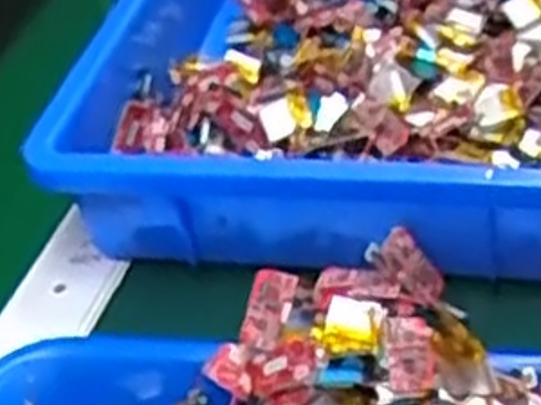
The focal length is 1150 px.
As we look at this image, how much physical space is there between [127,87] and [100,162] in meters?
0.093

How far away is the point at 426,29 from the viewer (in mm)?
565

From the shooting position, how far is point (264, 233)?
0.474 metres

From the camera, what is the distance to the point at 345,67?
0.536 metres

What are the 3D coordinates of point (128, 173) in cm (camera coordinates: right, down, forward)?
(-5.3, -1.1, 45.8)

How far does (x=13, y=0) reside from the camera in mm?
1461

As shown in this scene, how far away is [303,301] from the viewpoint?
0.408 metres

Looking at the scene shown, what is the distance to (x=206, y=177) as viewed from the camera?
1.480 ft

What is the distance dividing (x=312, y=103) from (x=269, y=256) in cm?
7.7

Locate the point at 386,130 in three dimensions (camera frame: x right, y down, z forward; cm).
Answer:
(5.0, -3.1, 49.4)

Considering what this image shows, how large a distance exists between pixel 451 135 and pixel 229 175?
0.107 metres

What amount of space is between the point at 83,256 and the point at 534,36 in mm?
236

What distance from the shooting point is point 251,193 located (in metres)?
0.453

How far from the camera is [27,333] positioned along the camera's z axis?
1.656 feet

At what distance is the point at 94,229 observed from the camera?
0.499m

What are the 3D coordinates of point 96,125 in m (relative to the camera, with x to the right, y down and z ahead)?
(-0.078, -0.035, 0.552)

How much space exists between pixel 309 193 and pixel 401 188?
0.036 meters
